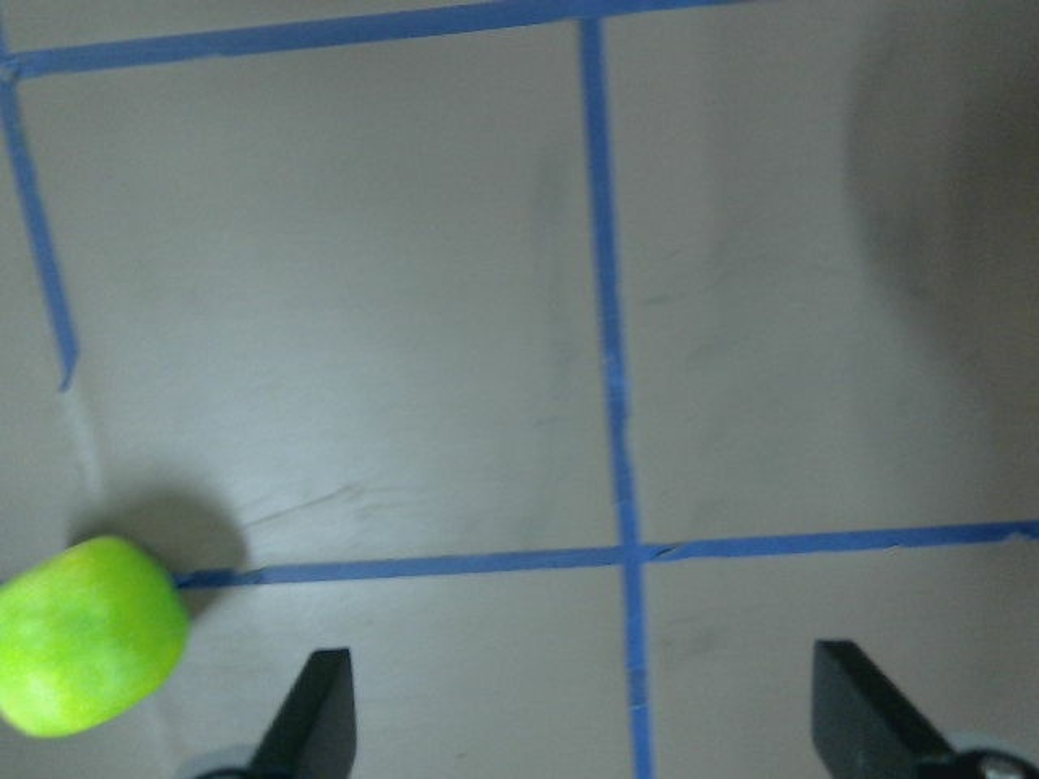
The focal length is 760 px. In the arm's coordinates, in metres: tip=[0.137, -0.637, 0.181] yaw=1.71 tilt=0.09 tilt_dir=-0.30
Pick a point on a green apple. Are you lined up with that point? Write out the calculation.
Green apple: at (91, 620)
Going straight down, the gripper lands at: (566, 439)
Offset right in the image ~ -0.192 m
Offset up in the image ~ -0.059 m
Image right, in the arm's axes = (cos(yaw), sin(yaw)) = (cos(1.71), sin(1.71)) = (-0.139, 0.990)
Image up, in the arm's axes = (-sin(yaw), cos(yaw)) = (-0.990, -0.139)
Move = offset right * image right + offset up * image up = -0.192 * (-0.139, 0.990) + (-0.059) * (-0.990, -0.139) = (0.085, -0.182) m
Target = tip + move = (0.137, -0.637) + (0.085, -0.182) = (0.222, -0.819) m
Distance to move = sqrt(0.085**2 + (-0.182)**2) = 0.201 m
Lined up (within 0.02 m)? 0.201 >= 0.02, so no
